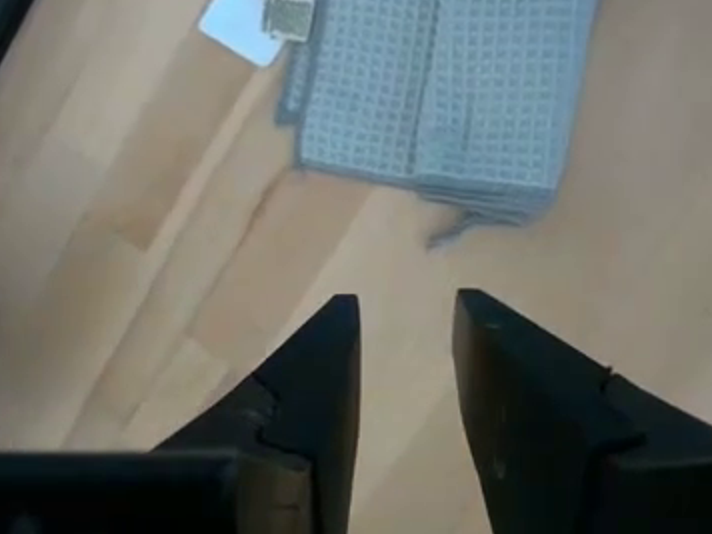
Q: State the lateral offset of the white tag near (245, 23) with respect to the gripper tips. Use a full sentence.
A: Relative to the jaws, the side-to-side position of the white tag near (245, 23) is 6.2 cm left.
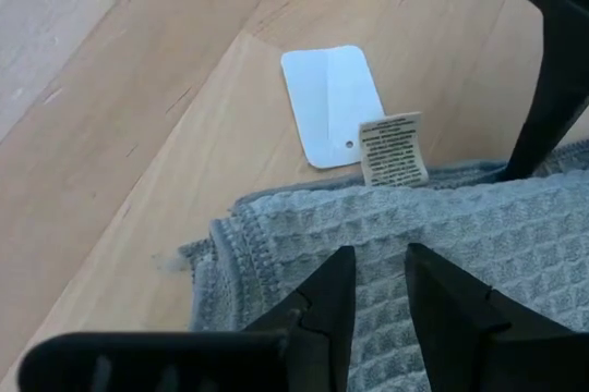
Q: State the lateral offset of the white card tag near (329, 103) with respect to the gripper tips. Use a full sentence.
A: Relative to the jaws, the side-to-side position of the white card tag near (329, 103) is 1.6 cm left.
